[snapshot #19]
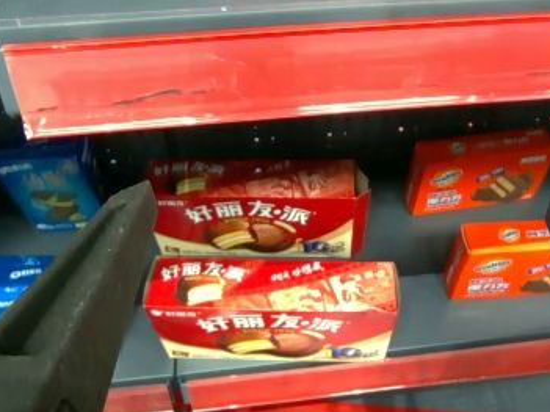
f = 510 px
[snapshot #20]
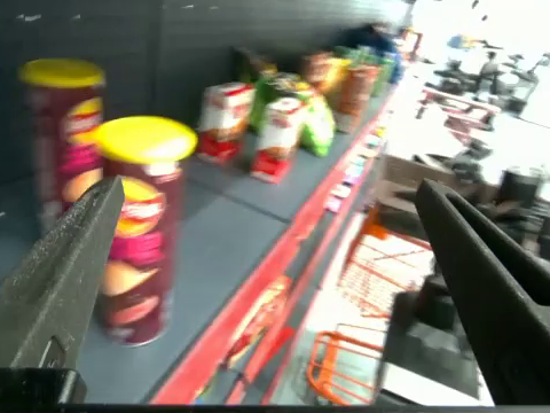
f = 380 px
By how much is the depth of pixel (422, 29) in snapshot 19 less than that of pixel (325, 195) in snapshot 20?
56.2 cm.
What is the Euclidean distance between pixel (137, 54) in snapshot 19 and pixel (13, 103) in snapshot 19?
6.1 cm.
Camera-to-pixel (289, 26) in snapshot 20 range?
112.2 cm.
